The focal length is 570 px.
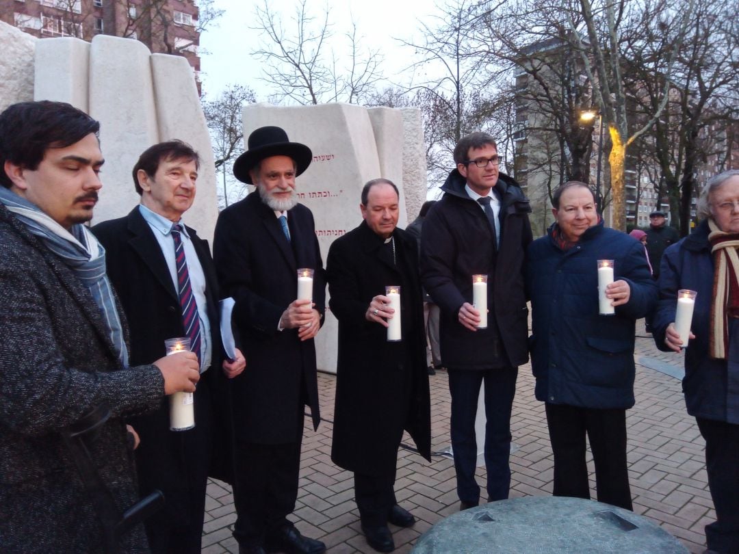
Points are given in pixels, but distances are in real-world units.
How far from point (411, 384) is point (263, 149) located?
1476 mm

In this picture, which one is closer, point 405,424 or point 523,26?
point 405,424

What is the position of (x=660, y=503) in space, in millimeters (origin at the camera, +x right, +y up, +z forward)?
(1789, -1394, 3475)

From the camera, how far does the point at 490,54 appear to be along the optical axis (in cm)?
1402

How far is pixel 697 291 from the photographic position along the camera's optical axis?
2758 millimetres

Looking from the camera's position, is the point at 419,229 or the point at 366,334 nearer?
the point at 366,334

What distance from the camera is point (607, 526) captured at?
1.81 metres

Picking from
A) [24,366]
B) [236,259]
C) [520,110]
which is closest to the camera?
[24,366]

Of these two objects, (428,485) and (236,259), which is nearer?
(236,259)

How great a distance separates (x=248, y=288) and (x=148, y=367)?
3.96 ft

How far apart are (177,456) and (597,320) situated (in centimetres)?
203

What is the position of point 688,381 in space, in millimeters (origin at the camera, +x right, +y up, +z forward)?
(1578, -517, 2801)

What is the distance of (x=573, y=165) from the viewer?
20844 mm

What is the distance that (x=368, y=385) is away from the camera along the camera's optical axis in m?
3.01

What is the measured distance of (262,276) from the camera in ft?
9.17

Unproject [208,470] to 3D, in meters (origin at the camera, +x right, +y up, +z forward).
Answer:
(-0.69, -0.83, 2.42)

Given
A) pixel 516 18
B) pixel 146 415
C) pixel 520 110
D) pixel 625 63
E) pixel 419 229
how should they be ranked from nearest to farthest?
pixel 146 415 < pixel 419 229 < pixel 516 18 < pixel 625 63 < pixel 520 110

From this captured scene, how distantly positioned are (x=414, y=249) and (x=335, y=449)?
46.5 inches

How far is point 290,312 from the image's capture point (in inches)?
101

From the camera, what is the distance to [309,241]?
3.00 m

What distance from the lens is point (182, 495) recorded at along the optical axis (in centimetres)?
218

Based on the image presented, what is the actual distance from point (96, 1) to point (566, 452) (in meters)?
35.5

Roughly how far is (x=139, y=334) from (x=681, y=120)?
2394 centimetres
